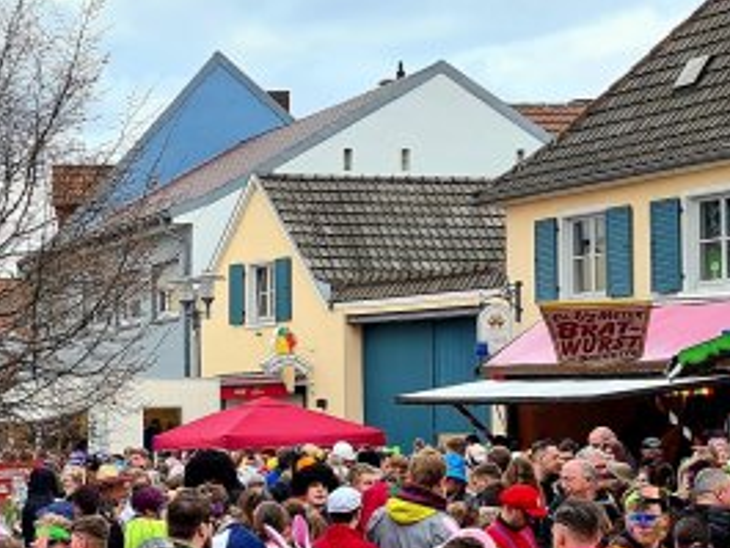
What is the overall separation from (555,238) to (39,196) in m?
12.3

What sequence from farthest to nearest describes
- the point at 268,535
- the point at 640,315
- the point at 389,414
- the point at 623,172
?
1. the point at 389,414
2. the point at 623,172
3. the point at 640,315
4. the point at 268,535

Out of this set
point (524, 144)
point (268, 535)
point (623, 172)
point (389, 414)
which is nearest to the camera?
point (268, 535)

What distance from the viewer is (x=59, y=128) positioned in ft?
70.5

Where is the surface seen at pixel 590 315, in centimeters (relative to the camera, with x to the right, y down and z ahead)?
(265, 50, 2443)

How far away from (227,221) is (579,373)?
898 inches

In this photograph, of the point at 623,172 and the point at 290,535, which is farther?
the point at 623,172

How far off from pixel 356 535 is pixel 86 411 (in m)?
11.0

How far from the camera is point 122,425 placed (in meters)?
38.8

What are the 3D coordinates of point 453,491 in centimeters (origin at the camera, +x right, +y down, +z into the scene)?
(72, 181, 1695)

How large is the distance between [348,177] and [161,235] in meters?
18.3

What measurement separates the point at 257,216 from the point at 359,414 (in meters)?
6.09

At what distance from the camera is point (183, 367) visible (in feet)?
158

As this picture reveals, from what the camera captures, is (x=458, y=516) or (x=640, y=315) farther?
(x=640, y=315)

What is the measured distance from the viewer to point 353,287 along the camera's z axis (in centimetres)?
3936

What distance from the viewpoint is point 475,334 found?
118 ft

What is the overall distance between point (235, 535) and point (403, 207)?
3182 centimetres

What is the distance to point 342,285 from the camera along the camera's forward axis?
130 feet

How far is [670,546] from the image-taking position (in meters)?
11.6

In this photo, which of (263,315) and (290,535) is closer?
(290,535)

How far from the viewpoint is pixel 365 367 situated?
39.2m

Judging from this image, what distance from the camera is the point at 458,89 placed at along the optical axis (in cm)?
5021

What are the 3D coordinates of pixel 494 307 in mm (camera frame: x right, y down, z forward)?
(2006, 525, 32243)
